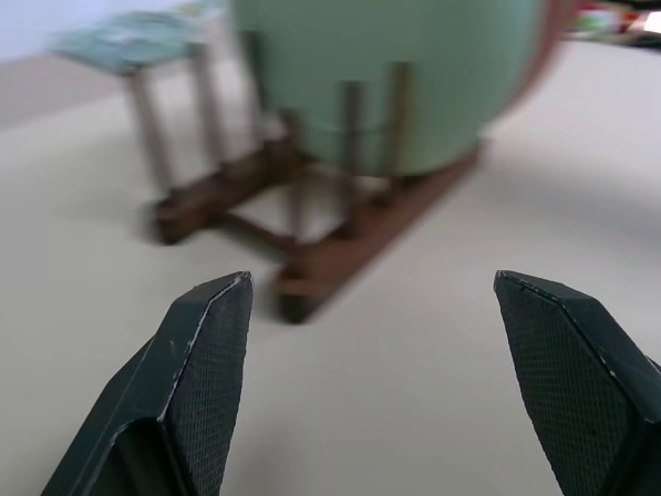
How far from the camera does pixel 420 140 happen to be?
0.234 metres

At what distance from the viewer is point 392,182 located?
0.250 metres

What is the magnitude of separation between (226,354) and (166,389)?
0.022 metres

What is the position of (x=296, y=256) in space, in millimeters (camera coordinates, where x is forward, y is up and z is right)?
(217, -4, -17)

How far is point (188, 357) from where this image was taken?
66 mm

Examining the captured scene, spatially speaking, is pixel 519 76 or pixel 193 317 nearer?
pixel 193 317

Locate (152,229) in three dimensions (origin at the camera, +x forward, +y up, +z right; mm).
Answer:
(260, 11, -106)

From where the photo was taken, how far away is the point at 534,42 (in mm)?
208

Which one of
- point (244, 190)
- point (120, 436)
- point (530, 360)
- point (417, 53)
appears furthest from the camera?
point (244, 190)

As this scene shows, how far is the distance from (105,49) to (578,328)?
615 mm

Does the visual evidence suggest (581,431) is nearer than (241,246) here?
Yes

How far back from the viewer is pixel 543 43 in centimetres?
21.7

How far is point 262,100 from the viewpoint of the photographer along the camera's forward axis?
27.8 centimetres

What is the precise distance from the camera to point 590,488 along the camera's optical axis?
6.6 cm

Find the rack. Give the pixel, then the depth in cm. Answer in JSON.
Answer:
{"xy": [332, 251], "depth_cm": 22.1}

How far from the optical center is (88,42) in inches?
21.53
